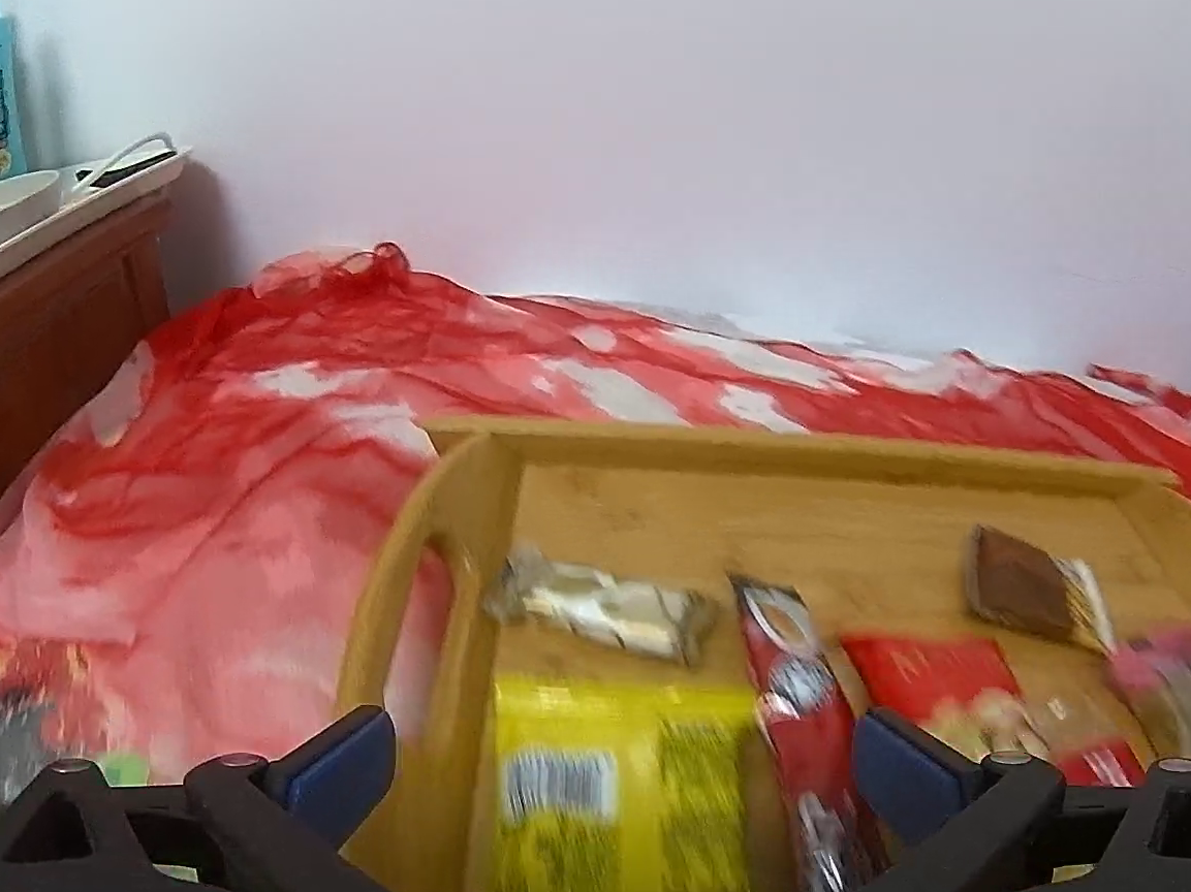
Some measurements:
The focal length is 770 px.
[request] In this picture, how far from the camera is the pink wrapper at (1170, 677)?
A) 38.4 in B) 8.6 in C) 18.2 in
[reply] B) 8.6 in
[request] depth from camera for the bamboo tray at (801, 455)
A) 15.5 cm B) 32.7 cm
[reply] B) 32.7 cm
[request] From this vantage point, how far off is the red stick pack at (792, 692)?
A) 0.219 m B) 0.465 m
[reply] A) 0.219 m
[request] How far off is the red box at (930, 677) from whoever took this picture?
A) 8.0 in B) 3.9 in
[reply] A) 8.0 in
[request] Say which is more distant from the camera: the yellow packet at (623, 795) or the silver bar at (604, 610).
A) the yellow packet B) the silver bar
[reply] B) the silver bar
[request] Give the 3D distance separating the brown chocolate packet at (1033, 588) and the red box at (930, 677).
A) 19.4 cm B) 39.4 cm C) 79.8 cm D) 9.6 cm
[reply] D) 9.6 cm
